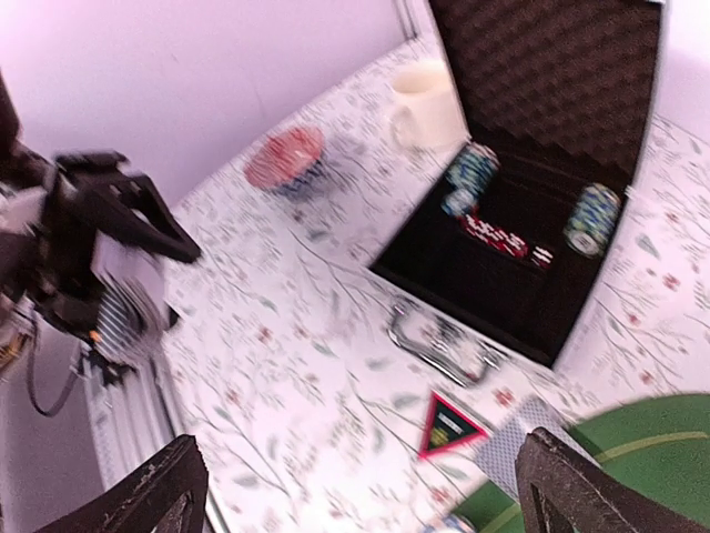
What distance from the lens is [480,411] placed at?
287 millimetres

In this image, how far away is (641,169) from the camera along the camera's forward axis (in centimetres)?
34.6

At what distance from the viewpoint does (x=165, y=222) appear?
20.8cm

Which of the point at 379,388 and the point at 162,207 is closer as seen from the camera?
the point at 162,207

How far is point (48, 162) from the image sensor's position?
7.43 inches

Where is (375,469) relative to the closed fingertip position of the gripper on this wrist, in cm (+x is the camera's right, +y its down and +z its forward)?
(1.5, 12.1, 19.6)

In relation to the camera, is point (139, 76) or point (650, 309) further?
point (139, 76)

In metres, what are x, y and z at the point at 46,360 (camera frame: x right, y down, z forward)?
(-0.594, 0.183, 0.538)

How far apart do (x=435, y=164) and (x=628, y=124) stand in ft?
0.800

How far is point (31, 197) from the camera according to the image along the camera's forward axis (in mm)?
153

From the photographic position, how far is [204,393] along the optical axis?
38.7cm

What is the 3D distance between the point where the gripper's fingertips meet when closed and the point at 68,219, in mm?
194

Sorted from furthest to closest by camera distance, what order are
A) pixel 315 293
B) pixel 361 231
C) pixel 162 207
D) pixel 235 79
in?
1. pixel 235 79
2. pixel 361 231
3. pixel 315 293
4. pixel 162 207

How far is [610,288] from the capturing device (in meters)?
0.297

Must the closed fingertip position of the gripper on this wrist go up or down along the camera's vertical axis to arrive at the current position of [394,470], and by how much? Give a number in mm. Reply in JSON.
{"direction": "down", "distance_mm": 119}

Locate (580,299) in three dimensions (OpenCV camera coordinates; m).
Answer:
(0.187, 0.029, 0.278)

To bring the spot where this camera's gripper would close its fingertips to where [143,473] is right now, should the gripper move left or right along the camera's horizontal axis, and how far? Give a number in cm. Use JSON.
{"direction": "left", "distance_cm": 5.0}

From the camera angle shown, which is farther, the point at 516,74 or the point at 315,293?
the point at 315,293

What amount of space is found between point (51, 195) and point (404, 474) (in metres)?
0.321

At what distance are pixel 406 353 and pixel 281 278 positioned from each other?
180 millimetres

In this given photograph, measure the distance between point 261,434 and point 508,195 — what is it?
1.151 feet

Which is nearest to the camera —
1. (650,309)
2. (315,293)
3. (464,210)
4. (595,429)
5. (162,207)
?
(162,207)

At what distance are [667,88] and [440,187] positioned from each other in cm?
34.7

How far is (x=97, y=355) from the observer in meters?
0.479

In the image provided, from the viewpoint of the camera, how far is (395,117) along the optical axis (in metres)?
0.422

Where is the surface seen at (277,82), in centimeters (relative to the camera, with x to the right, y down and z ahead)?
(-14.9, -34.2, 64.9)

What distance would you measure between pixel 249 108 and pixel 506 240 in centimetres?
53.5
